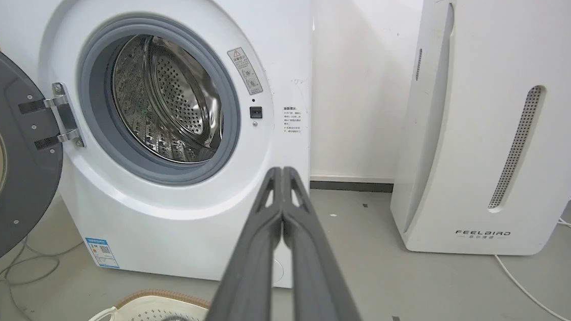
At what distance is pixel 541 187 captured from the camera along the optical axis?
0.594 m

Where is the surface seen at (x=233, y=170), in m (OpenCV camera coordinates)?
(-0.108, 0.021, 0.515)

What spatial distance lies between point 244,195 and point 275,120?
0.587 ft

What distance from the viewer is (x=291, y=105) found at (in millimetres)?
423

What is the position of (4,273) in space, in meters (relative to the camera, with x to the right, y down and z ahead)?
(-0.882, 0.355, 0.709)

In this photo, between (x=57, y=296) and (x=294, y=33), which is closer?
(x=294, y=33)

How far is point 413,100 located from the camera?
2.280ft

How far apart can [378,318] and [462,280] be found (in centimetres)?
27.2

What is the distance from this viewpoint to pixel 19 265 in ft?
2.421

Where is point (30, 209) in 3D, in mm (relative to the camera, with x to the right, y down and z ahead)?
(-509, 97, 464)

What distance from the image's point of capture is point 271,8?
0.365 metres

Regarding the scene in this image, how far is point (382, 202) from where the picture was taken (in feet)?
3.278

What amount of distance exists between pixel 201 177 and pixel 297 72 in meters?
0.298

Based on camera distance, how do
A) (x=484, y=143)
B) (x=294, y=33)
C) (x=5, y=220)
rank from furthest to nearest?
(x=484, y=143), (x=5, y=220), (x=294, y=33)

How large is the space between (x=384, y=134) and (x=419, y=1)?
0.435m

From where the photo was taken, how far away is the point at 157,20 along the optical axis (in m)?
0.402

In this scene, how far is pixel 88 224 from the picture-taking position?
0.617m

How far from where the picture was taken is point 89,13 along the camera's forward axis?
41.3cm

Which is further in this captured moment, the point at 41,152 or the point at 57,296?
the point at 57,296

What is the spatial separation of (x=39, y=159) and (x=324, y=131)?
0.822m

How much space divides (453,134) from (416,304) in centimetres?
42.1

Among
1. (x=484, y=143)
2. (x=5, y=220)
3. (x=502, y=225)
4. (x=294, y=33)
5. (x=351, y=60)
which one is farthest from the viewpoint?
(x=351, y=60)

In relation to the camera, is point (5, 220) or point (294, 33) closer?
point (294, 33)
